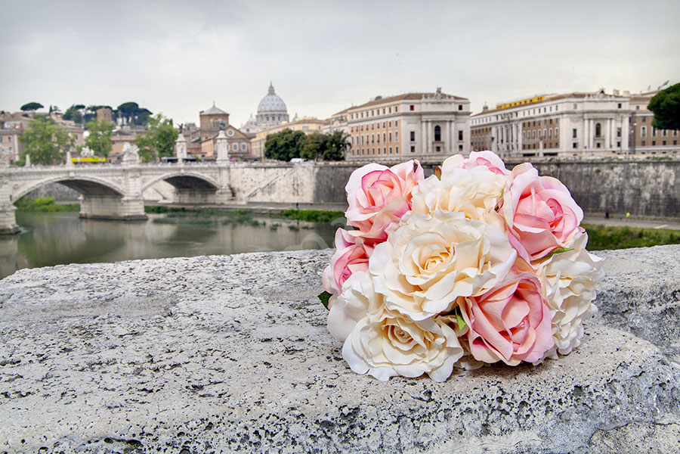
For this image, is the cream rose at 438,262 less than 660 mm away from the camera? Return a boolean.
false

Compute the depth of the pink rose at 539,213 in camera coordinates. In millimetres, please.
873

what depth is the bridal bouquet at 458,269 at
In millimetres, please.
863

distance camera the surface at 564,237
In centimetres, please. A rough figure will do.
87

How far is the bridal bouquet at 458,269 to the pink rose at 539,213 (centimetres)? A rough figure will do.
9

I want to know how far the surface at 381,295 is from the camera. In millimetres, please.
868

